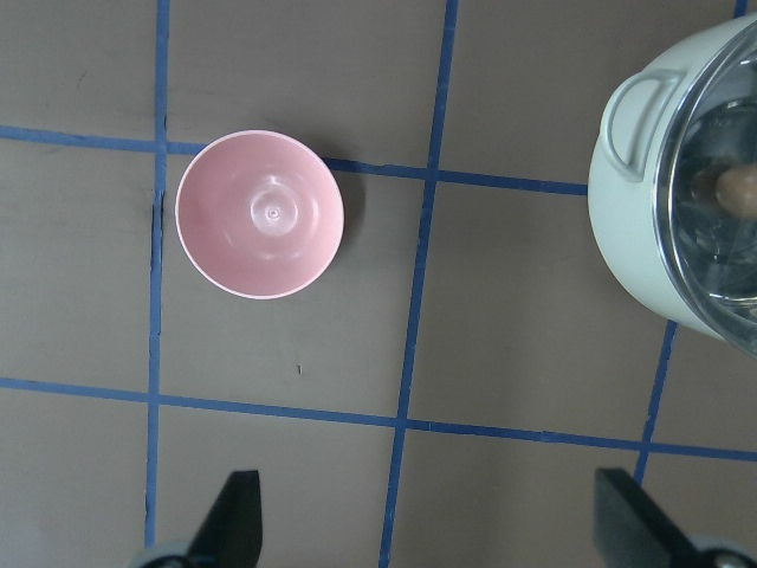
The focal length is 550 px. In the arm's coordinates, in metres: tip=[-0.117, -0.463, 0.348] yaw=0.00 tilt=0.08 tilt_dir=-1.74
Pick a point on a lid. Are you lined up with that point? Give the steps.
Lid: pixel (705, 207)
Where the gripper would land: (400, 278)
Gap right in the picture: about 0.244 m
Gap up in the picture: about 0.066 m
Picture right, in the arm's axes = (cos(yaw), sin(yaw)) = (cos(0.00), sin(0.00)) = (1.000, 0.000)
Picture up, in the arm's axes = (-sin(yaw), cos(yaw)) = (0.000, 1.000)
Move = gap right * picture right + gap up * picture up = 0.244 * (1.000, 0.000) + 0.066 * (0.000, 1.000) = (0.244, 0.066) m
Goal = tip + move = (-0.117, -0.463) + (0.244, 0.066) = (0.127, -0.397) m
Distance to move = sqrt(0.244^2 + 0.066^2) = 0.253 m
Lined up (within 0.02 m)? 0.253 >= 0.02, so no
